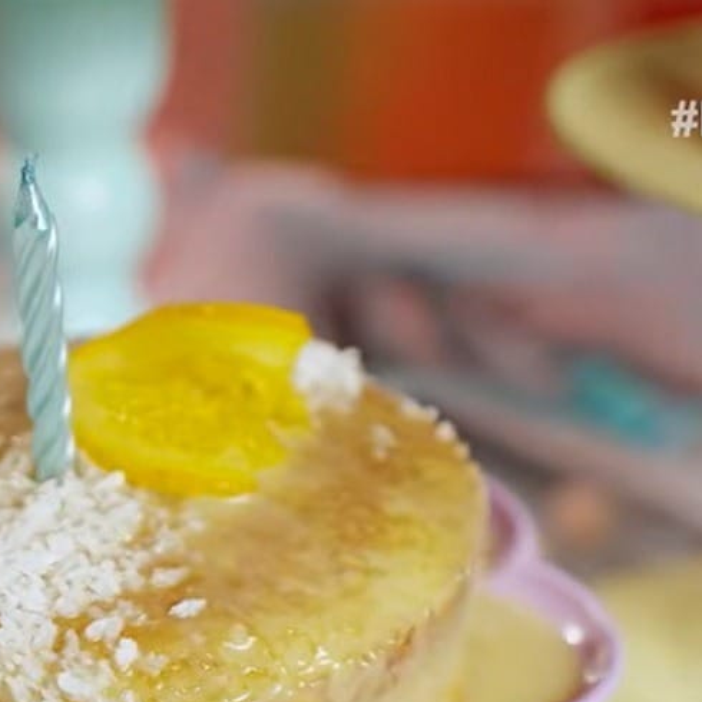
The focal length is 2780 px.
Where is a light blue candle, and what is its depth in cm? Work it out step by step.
Position in the image: (40, 328)
Endpoints: (27, 161), (55, 476)
Size in pixels = √((55 - 27)² + (476 - 161)²) = 316 px
Real size ≈ 5.1 cm
Depth = focal length × real size / size in pixels = 2780 × 5.1 / 316 = 44.9 cm
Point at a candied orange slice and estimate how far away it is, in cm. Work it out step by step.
Position in the image: (191, 396)
Endpoints: (73, 421), (292, 371)
Size in pixels = √((292 - 73)² + (421 - 371)²) = 225 px
Real size ≈ 3.8 cm
Depth = focal length × real size / size in pixels = 2780 × 3.8 / 225 = 47.0 cm
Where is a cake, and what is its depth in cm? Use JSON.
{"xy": [133, 595], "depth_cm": 43.8}
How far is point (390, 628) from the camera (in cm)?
44.2
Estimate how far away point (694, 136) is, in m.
0.590
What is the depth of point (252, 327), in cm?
47.1
